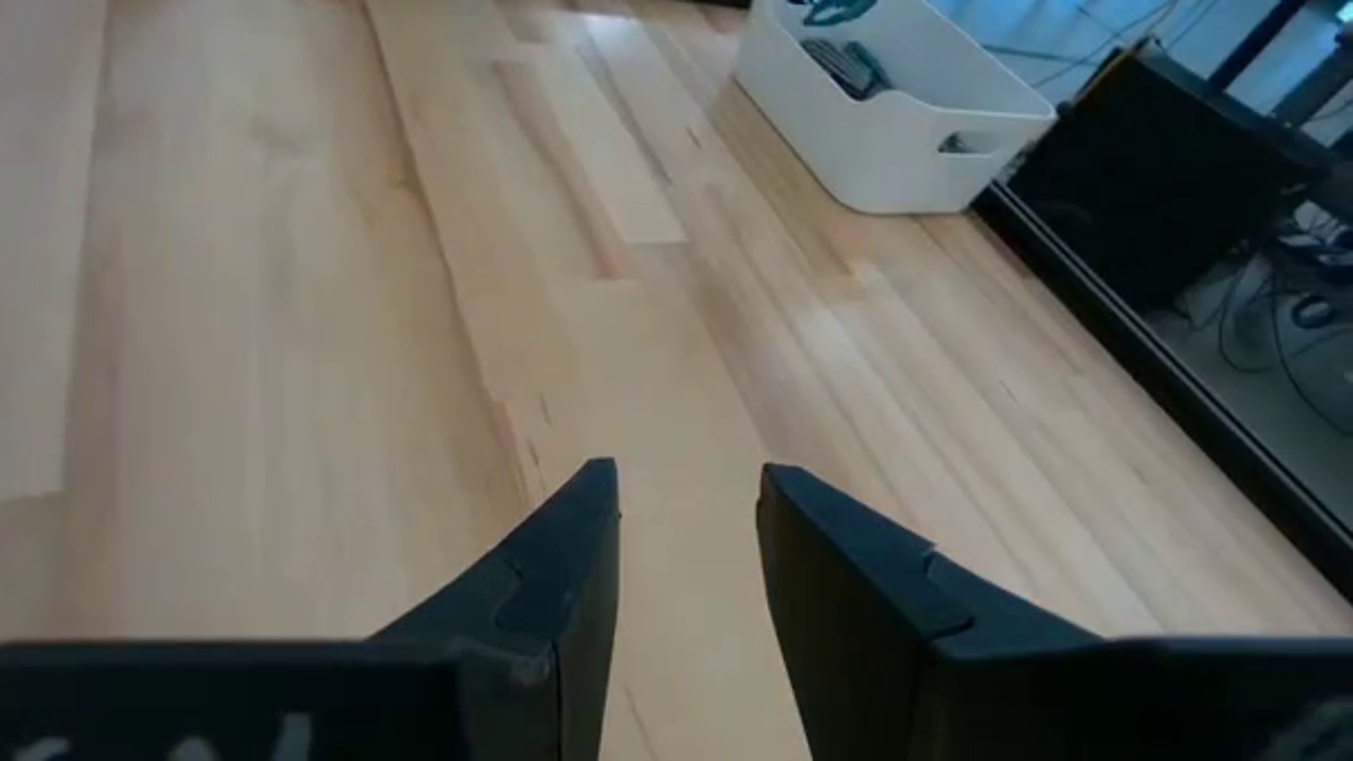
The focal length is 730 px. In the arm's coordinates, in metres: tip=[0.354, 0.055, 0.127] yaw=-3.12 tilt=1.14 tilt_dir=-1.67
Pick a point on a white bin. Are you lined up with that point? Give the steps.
White bin: at (865, 142)
Where the gripper would land if it went straight down: (536, 757)
Error right in the image ~ 0.161 m
Error up in the image ~ 0.336 m
Image right, in the arm's axes = (cos(yaw), sin(yaw)) = (cos(-3.12), sin(-3.12)) = (-1.000, -0.022)
Image up, in the arm's axes = (-sin(yaw), cos(yaw)) = (0.022, -1.000)
Move = error right * image right + error up * image up = 0.161 * (-1.000, -0.022) + 0.336 * (0.022, -1.000) = (-0.154, -0.340) m
Goal = tip + move = (0.354, 0.055) + (-0.154, -0.340) = (0.200, -0.285) m
Length of the move = sqrt((-0.154)**2 + (-0.340)**2) = 0.373 m
Lined up (within 0.02 m)? 0.373 >= 0.02, so no
